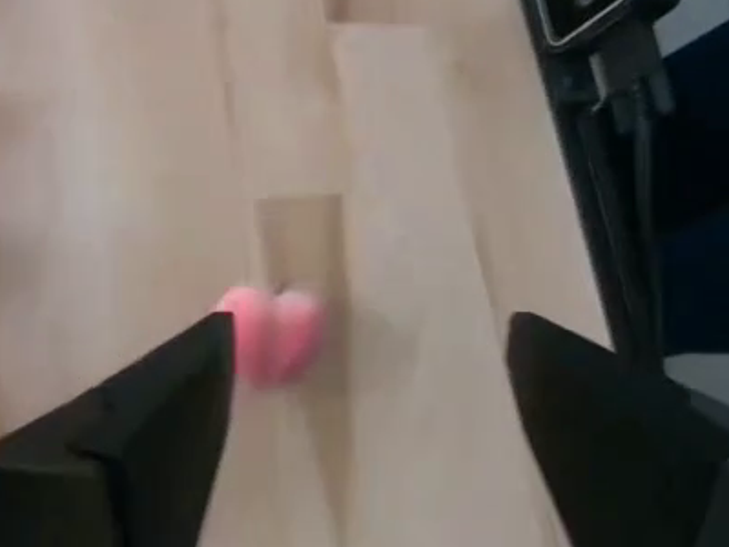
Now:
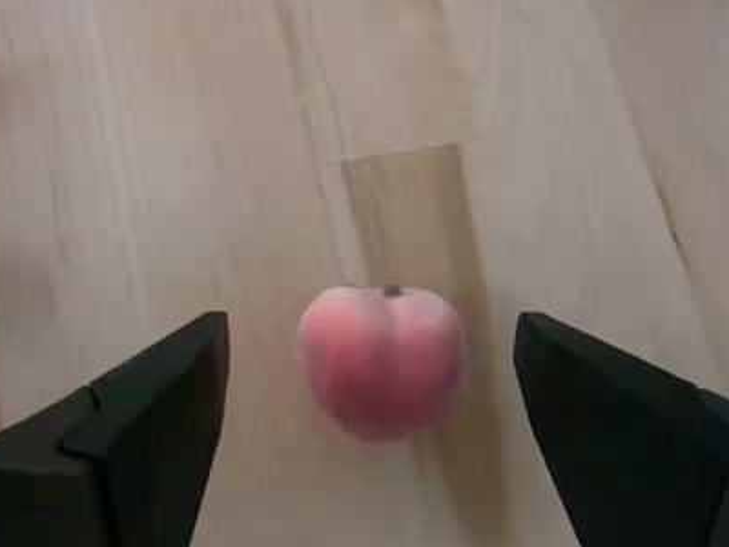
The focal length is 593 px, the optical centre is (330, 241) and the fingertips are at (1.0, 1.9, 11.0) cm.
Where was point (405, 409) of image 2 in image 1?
[285, 369]
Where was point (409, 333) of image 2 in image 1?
[295, 318]
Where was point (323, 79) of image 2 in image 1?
[250, 138]
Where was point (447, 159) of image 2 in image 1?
[332, 204]
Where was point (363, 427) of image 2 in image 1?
[254, 375]
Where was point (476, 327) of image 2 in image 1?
[341, 318]
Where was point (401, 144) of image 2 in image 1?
[301, 191]
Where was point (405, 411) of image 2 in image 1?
[285, 370]
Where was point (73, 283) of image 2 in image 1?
[54, 266]
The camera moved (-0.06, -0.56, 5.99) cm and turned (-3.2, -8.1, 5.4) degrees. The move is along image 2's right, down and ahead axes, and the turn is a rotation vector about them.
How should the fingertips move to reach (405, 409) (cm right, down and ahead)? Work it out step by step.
Match in image 1: (285, 369)
Lens distortion: small
Corrected for the turn = (285, 369) rotated by (3.2, 8.1, -5.4) degrees = (379, 334)
Parallax in y = 334 - 409 = -75 px
Pixels from centre = 334 - 241 = 93 px
Depth = (focal length * move down - pixels from centre * move ahead) / parallax = (593 * (-0.56) - 93 * 5.99) / (-75) = (-332.08 - 557.07) / (-75) = -889.15 / (-75) = 11.9 cm
Right of the camera = (x - centre x) * depth / focal length = (405 - 330) * 11.9 / 593 = 1.5 cm
Down from the camera = (y - centre y) * depth / focal length = (409 - 241) * 11.9 / 593 = 3.4 cm
Offset = (right, down, depth) - fingertips = (1.5, 3.4, 11.9) - (1.0, 1.9, 11.0) = (0.5, 1.5, 0.9) cm
Would the fingertips close on that exact spot? maybe
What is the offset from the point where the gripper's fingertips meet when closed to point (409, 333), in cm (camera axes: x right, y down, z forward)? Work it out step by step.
Match in image 1: (295, 318)
Lens distortion: small
Corrected for the turn = (295, 318) rotated by (3.2, 8.1, -5.4) degrees = (385, 284)
Parallax in y = 284 - 333 = -49 px
Pixels from centre = 284 - 241 = 43 px
Depth = (focal length * move down - pixels from centre * move ahead) / parallax = (593 * (-0.56) - 43 * 5.99) / (-49) = (-332.08 - 257.57) / (-49) = -589.65 / (-49) = 12.0 cm
Right of the camera = (x - centre x) * depth / focal length = (409 - 330) * 12.0 / 593 = 1.6 cm
Down from the camera = (y - centre y) * depth / focal length = (333 - 241) * 12.0 / 593 = 1.9 cm
Offset = (right, down, depth) - fingertips = (1.6, 1.9, 12.0) - (1.0, 1.9, 11.0) = (0.6, 0.0, 1.0) cm
Would the fingertips close on that exact spot? maybe
